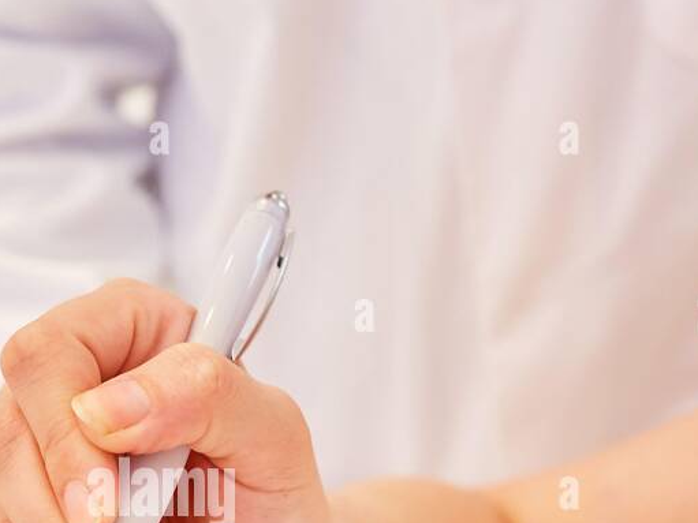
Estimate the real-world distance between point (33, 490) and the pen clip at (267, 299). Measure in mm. 89
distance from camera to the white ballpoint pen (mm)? 571
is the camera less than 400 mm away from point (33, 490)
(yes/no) No
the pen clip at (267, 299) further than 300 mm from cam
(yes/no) Yes
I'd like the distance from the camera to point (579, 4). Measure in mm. 775
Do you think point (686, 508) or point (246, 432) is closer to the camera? point (246, 432)
